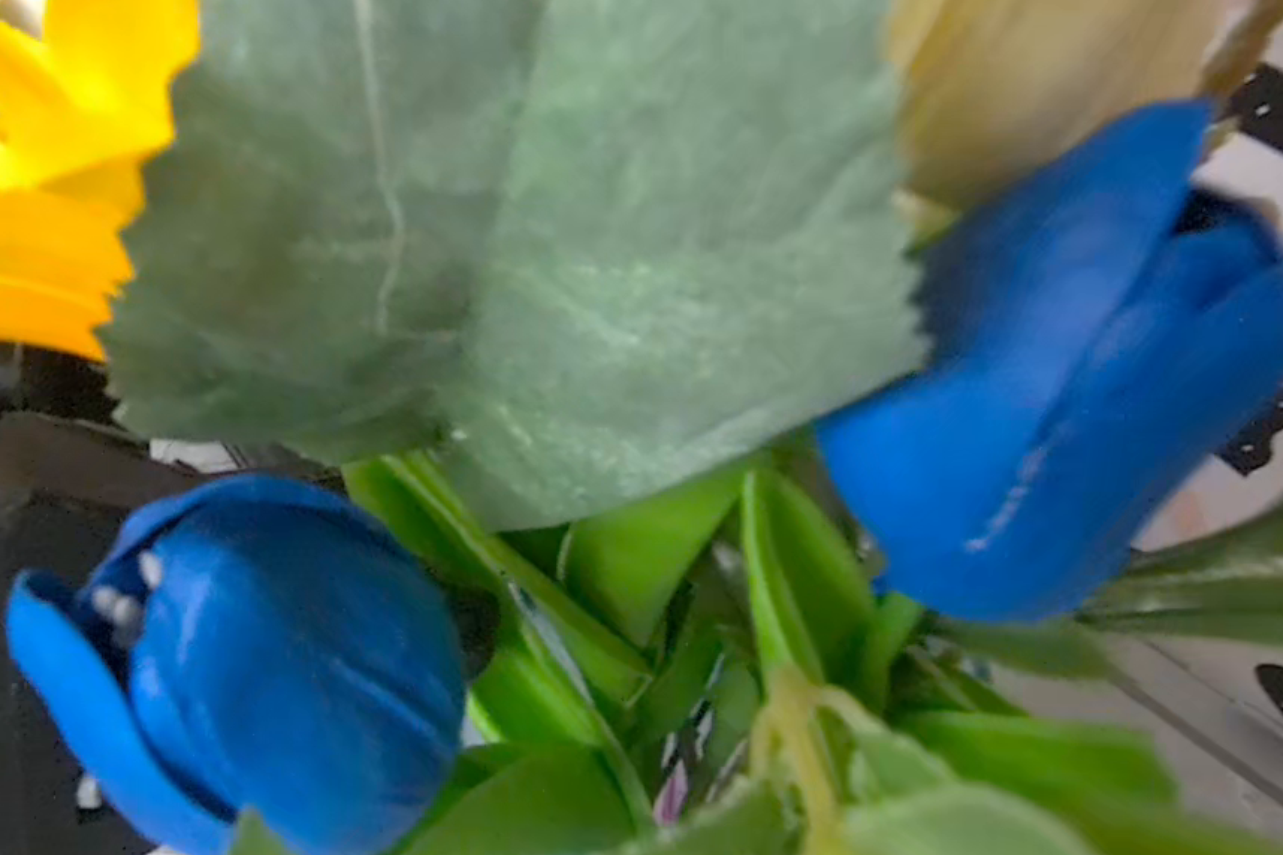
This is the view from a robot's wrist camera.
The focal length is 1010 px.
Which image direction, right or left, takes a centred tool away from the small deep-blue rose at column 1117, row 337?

left

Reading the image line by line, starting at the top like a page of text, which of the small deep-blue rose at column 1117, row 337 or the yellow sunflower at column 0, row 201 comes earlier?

the yellow sunflower

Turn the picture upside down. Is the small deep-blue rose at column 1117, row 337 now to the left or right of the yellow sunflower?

left

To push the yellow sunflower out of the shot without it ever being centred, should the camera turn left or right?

right

